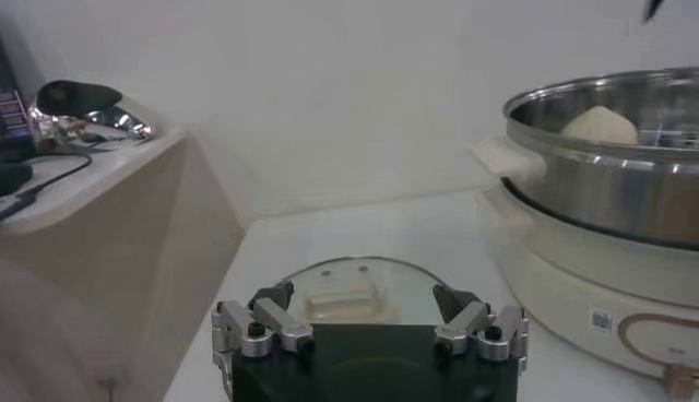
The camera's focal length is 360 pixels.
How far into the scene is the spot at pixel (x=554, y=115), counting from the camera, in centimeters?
~43.5 centimeters.

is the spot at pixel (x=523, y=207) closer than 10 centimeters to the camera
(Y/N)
N.

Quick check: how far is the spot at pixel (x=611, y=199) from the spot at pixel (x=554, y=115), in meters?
~0.202 meters.

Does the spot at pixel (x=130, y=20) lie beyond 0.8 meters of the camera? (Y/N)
N.

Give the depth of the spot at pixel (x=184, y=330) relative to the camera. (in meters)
~0.870 meters.

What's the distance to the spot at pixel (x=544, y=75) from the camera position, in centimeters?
~60.4 centimeters.

